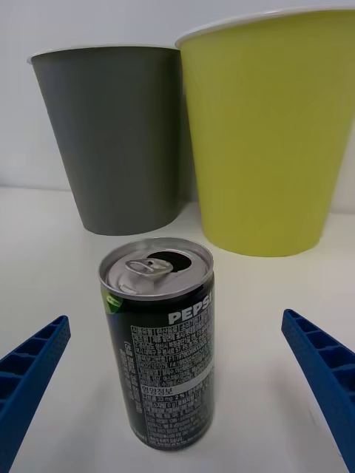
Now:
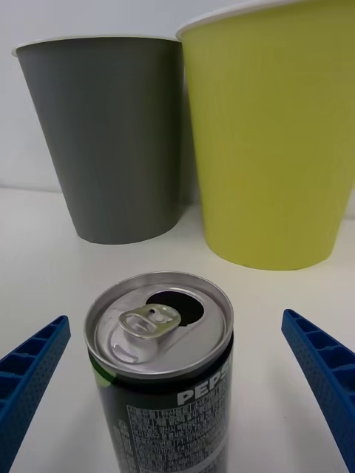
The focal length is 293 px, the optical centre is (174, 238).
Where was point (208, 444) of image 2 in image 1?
[194, 366]
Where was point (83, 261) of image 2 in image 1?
[90, 250]
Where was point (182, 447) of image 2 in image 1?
[173, 364]
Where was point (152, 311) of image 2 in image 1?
[151, 262]
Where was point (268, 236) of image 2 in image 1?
[258, 225]
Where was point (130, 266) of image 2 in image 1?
hidden
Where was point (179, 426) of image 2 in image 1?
[170, 344]
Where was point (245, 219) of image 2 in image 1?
[237, 209]
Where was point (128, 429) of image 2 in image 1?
[131, 349]
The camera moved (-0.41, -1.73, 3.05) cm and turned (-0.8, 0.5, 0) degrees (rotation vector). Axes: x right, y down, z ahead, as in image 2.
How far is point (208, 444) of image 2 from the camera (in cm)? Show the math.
Same point in image 1: (194, 366)
Lens distortion: too large to triangulate
Estimated depth: about 10.2 cm
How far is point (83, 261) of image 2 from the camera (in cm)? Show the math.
Same point in image 1: (90, 250)
Lens distortion: small
Corrected for the turn = (90, 250) rotated by (0.8, -0.5, 0) degrees = (87, 246)
Disparity in y = 246 - 261 = -15 px
Pixels from centre = 246 - 238 = 8 px
Depth = (focal length * move down - pixels from centre * move ahead) / disparity = (293 * (-1.73) - 8 * 3.05) / (-15) = (-506.89 - 24.4) / (-15) = -531.29 / (-15) = 35.4 cm
